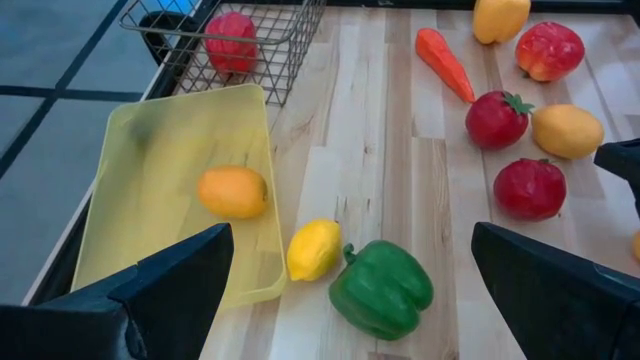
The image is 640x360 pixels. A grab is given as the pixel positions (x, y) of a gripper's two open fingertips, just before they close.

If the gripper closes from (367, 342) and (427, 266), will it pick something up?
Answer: Yes

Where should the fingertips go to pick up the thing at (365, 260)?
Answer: [[332, 268], [429, 269]]

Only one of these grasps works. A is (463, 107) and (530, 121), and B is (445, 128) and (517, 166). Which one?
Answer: A

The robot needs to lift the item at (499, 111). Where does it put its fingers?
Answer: [[460, 107], [531, 138]]

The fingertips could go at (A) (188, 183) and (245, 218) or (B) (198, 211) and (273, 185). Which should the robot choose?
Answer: B

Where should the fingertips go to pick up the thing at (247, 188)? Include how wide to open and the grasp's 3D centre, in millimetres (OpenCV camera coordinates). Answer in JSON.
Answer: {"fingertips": [[230, 232], [243, 163]], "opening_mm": 89, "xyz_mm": [-97, 14, 368]}

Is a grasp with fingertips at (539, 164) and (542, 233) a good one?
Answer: Yes

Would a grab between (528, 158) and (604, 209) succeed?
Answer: No

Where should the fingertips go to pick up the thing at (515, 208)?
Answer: [[490, 167], [564, 222]]

